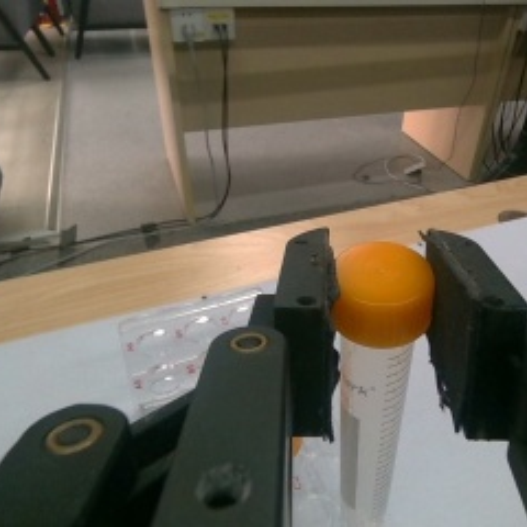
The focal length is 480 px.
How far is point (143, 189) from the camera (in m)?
1.843
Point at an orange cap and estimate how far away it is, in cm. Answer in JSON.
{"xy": [383, 308], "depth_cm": 8.8}
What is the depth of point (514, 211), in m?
0.534
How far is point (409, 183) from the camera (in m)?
1.940
